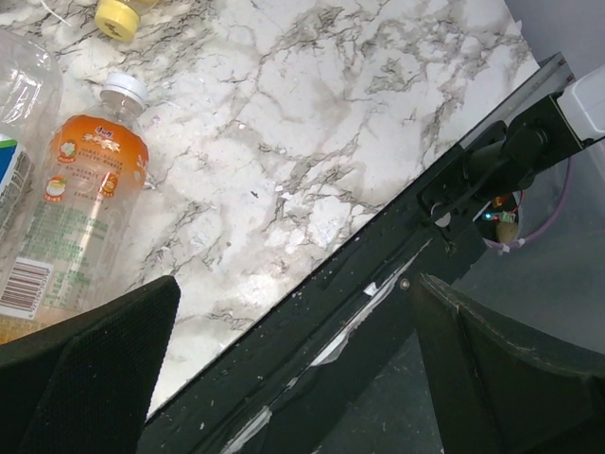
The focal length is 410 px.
**is the gripper right of the yellow bottle near column 113, row 23
(Y/N)**
Y

**What lateral offset do the fingertips have to make up to be aligned with the orange bottle near column 52, row 286?**
Left: 6.0 inches

**Depth reading at the yellow bottle near column 113, row 23?**
12.4 inches

**Report the distance the orange bottle near column 52, row 286 lies ahead of the fingertips along the gripper's heading.**
2.1 inches

